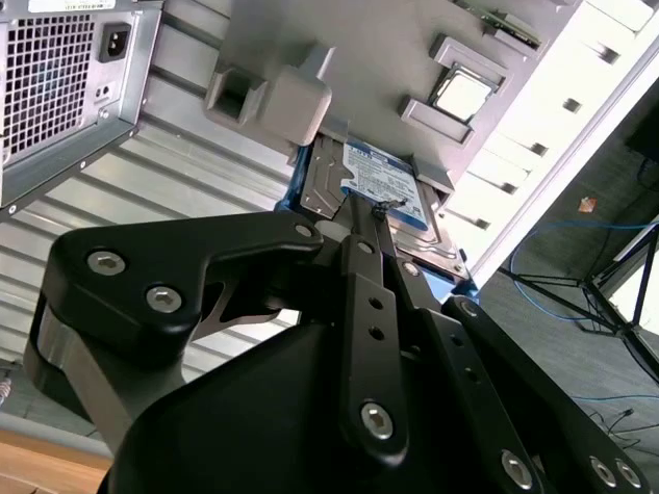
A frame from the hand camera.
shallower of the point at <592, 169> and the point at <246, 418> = The point at <246, 418>.
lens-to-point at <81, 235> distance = 3.0 inches.
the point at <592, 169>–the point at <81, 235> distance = 54.0 inches.
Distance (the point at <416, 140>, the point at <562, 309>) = 54.1 inches.
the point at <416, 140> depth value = 13.1 inches.
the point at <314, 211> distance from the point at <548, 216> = 49.3 inches.
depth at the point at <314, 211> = 8.0 inches.
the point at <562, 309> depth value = 56.7 inches.
